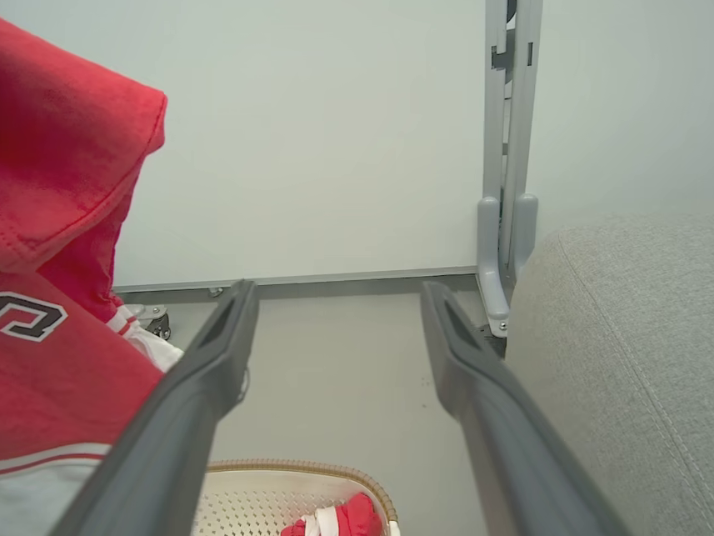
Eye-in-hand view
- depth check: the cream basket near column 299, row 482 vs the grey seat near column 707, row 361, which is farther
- The cream basket, it's more distant.
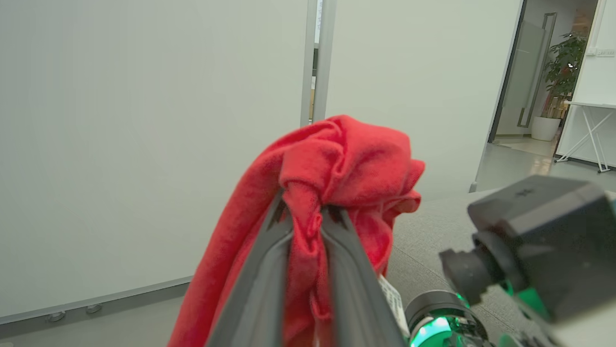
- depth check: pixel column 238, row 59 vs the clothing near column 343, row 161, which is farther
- Pixel column 238, row 59, it's more distant.
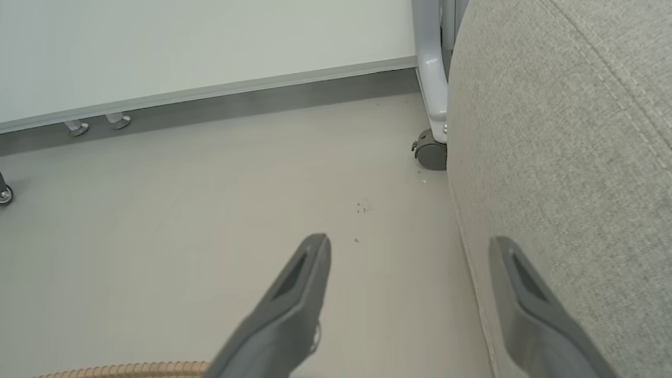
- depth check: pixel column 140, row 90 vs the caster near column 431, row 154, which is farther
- Pixel column 140, row 90, it's more distant.
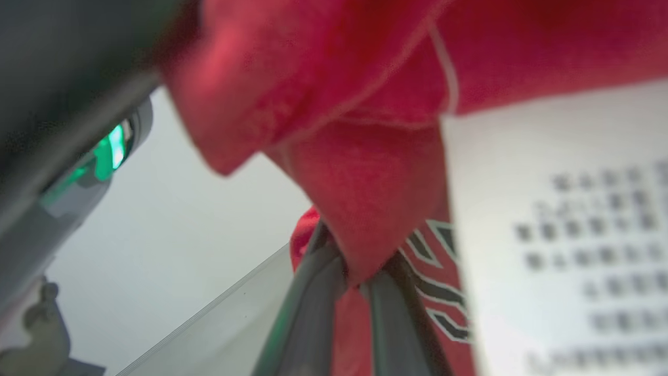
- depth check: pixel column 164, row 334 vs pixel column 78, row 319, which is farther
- Pixel column 164, row 334, it's more distant.
